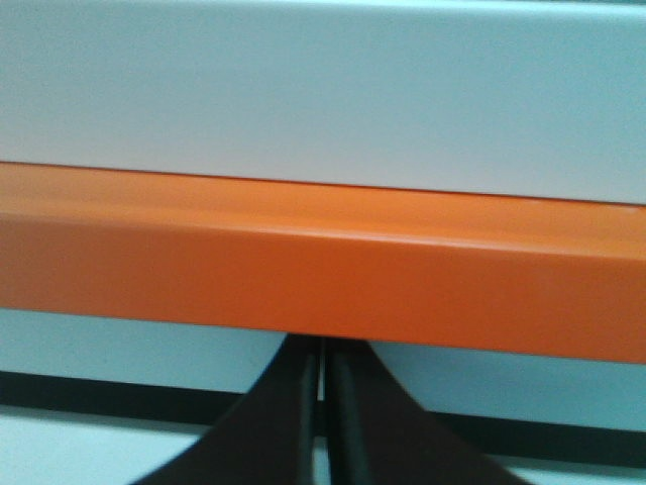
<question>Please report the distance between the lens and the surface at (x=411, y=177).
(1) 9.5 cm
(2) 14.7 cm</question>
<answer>1</answer>
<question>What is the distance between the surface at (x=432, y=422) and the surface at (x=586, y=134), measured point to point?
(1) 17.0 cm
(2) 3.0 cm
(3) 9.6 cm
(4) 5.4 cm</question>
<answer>4</answer>
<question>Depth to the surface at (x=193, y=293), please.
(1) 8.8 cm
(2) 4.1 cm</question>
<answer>1</answer>
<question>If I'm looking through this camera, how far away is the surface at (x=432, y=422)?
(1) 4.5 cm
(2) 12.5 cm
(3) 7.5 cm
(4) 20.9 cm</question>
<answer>3</answer>
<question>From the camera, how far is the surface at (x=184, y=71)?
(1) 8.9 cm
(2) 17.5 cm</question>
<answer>1</answer>
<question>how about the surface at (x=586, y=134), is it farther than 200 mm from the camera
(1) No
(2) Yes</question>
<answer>1</answer>
